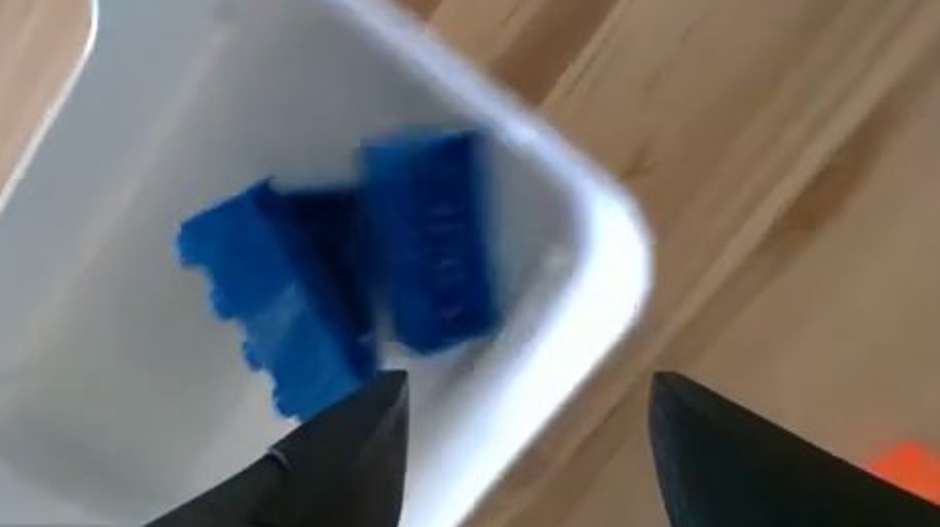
Aligning the claw with the blue block @ [426, 184] in the tool frame takes 2.5 centimetres to the left and 2.0 centimetres up.
The white bin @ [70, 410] is positioned to the gripper's left.
Looking down the gripper's axis, the fingertips are behind the blue block @ [426, 184] by 8.9 centimetres.
